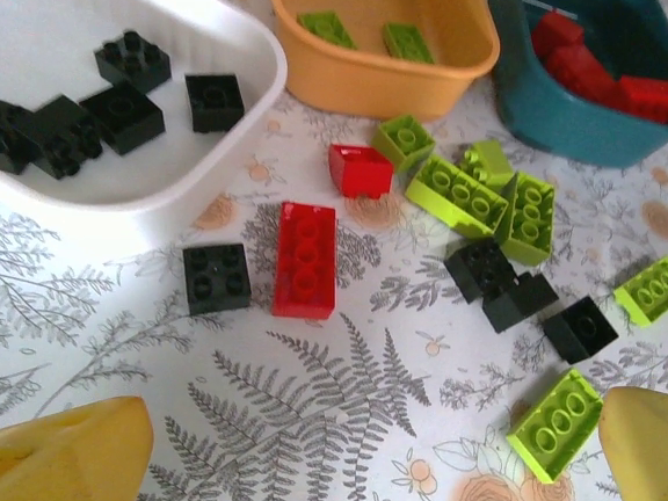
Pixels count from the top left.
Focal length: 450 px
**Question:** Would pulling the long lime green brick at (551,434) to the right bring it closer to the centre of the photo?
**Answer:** No

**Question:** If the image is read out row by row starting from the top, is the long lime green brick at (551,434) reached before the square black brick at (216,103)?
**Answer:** No

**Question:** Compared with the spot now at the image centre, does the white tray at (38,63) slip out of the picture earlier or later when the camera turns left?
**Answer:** Later

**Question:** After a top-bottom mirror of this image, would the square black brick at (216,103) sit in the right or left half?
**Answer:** Left

